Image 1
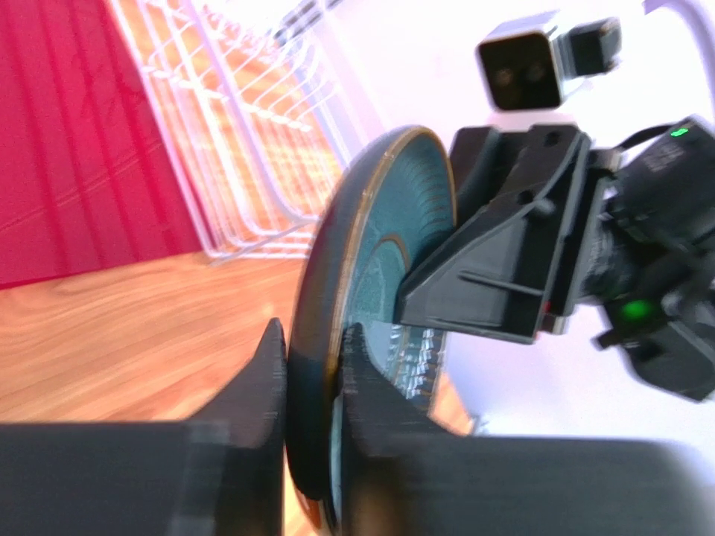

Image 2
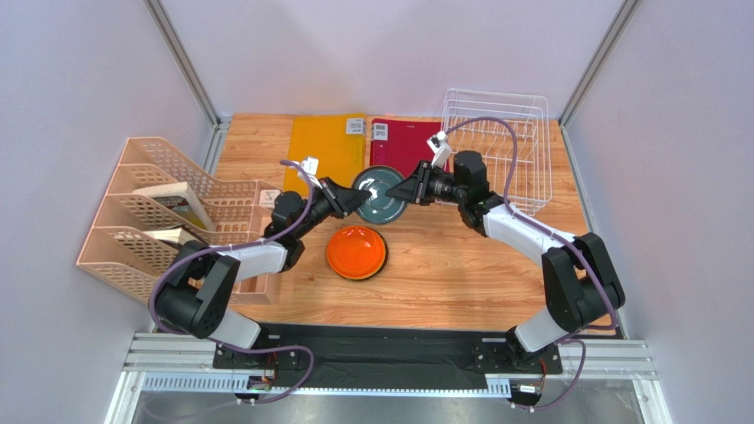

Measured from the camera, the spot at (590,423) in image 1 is 75.2 cm away.
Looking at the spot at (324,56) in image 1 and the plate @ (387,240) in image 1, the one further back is the spot at (324,56) in image 1.
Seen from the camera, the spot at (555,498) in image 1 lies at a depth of 3.2 cm.
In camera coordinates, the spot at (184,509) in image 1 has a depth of 3.0 cm.
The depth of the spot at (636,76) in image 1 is 66.8 cm.
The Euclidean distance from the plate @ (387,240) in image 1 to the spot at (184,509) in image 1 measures 14.7 cm.
